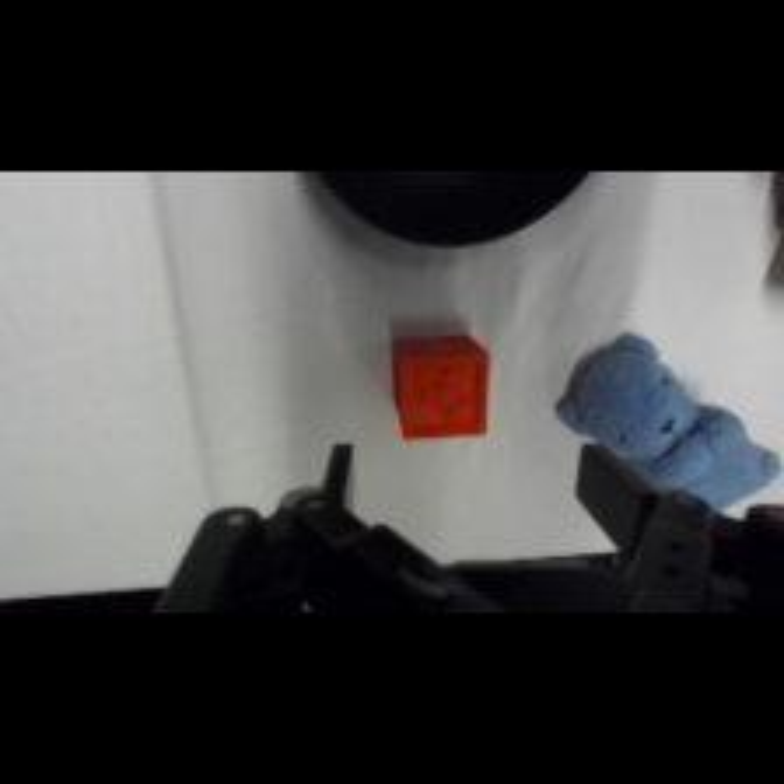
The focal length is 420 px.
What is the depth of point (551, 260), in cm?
29.0
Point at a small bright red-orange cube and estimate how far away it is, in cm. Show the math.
Location: (442, 386)
Opposite edges: (397, 388), (488, 388)
Apparent span = 488 - 397 = 91 px
Real span ~ 5.6 cm
Depth = focal length * real span / apparent span = 420 * 5.6 / 91 = 25.8 cm
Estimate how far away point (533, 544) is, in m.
0.371
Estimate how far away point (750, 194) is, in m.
0.280
